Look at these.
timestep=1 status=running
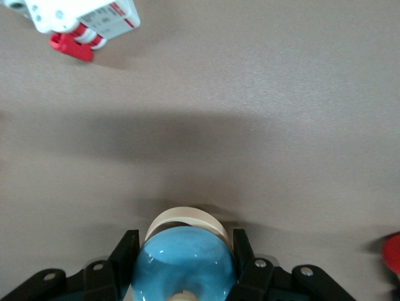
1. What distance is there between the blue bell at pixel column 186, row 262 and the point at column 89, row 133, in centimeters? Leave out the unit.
10.3
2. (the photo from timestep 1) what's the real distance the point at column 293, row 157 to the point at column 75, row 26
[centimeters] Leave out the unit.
14.1
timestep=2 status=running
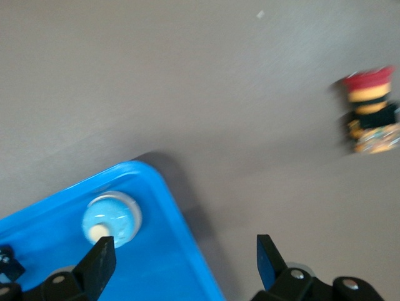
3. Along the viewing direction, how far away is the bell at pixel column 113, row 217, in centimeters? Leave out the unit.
25.7
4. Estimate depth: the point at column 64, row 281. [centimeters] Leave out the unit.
10.1
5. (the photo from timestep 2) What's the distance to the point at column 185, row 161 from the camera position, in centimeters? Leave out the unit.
27.9
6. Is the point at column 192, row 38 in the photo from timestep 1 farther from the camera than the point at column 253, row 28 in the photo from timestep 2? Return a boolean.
false
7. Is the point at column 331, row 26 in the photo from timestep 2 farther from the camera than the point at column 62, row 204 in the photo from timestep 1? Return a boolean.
true
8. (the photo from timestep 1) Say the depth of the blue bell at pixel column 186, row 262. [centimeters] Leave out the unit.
11.4
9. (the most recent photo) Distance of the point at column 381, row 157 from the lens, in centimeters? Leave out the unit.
26.0
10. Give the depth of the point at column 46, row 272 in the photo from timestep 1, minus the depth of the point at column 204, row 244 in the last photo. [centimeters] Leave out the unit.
-19.1
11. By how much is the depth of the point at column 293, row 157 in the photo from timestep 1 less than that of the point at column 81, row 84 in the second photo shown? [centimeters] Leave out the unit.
12.2
